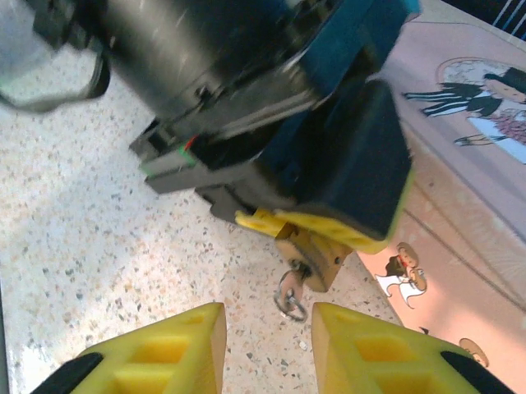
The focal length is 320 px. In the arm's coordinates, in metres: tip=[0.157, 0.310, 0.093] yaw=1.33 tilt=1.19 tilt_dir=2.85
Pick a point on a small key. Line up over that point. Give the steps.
Small key: at (289, 287)
Spot straight below the gripper: (246, 385)
Gap right in the image ≈ 0.011 m
Gap up in the image ≈ 0.020 m
Image right, in the arm's axes = (cos(yaw), sin(yaw)) = (cos(1.33), sin(1.33)) = (0.238, 0.971)
Image up, in the arm's axes = (-sin(yaw), cos(yaw)) = (-0.971, 0.238)
Move = gap right × image right + gap up × image up = 0.011 × (0.238, 0.971) + 0.020 × (-0.971, 0.238) = (-0.017, 0.015) m
New position = tip + move = (0.157, 0.310) + (-0.017, 0.015) = (0.140, 0.325) m
Length of the move = √((-0.017)² + 0.015²) = 0.023 m
Lined up to begin with (within 0.02 m)? 0.023 ≥ 0.02, so no
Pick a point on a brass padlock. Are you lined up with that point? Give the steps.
Brass padlock: at (316, 250)
Spot straight below the gripper: (246, 385)
Gap right in the image ≈ 0.020 m
Gap up in the image ≈ 0.030 m
Image right, in the arm's axes = (cos(yaw), sin(yaw)) = (cos(1.33), sin(1.33)) = (0.238, 0.971)
Image up, in the arm's axes = (-sin(yaw), cos(yaw)) = (-0.971, 0.238)
Move = gap right × image right + gap up × image up = 0.020 × (0.238, 0.971) + 0.030 × (-0.971, 0.238) = (-0.024, 0.027) m
New position = tip + move = (0.157, 0.310) + (-0.024, 0.027) = (0.133, 0.337) m
Length of the move = √((-0.024)² + 0.027²) = 0.036 m
Lined up (within 0.02 m)? 0.036 ≥ 0.02, so no
